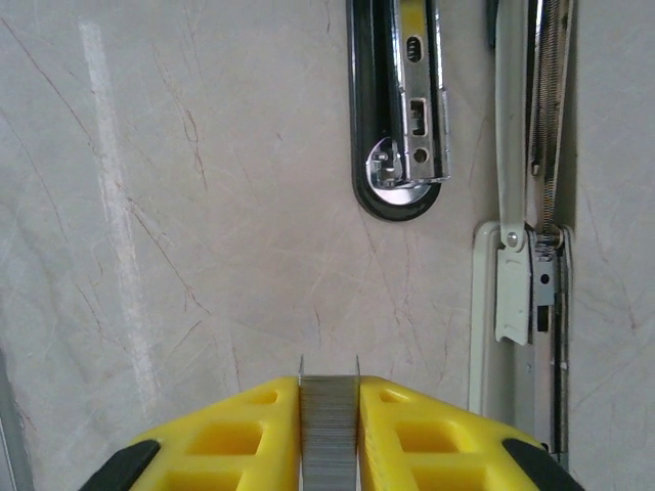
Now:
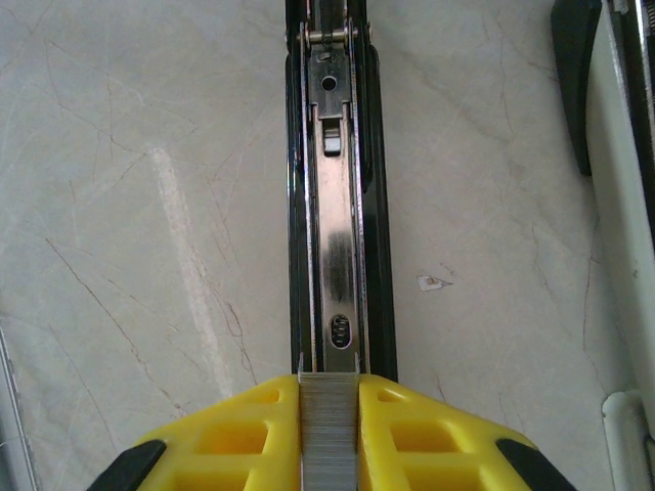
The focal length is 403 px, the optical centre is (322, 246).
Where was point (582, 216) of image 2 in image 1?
[484, 83]
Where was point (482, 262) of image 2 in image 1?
hidden
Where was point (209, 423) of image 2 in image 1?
on the gripper
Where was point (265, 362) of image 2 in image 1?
[216, 167]
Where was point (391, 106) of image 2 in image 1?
out of view
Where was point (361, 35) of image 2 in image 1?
out of view
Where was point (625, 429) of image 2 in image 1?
[486, 245]
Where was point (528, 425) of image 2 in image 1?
[421, 240]
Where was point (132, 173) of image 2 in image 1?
out of view
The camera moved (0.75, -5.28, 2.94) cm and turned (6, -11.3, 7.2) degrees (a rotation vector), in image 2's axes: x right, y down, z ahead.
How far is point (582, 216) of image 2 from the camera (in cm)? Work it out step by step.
In image 1: (484, 83)
Lens distortion: small
With the camera's turn undone = (484, 83) rotated by (-6, 11.3, -7.2) degrees = (555, 92)
Shift in y = 92 - 216 = -124 px
Pixels from centre = 92 - 246 = -154 px
Depth = (focal length × move down - pixels from centre × move ahead) / shift = (403 × (-5.28) - (-154) × 2.94) / (-124) = (-2127.84 - (-452.76)) / (-124) = -1675.08 / (-124) = 13.5 cm
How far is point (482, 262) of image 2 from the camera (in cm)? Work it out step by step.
In image 1: hidden, so can't triangulate
Depth ≈ 13.6 cm
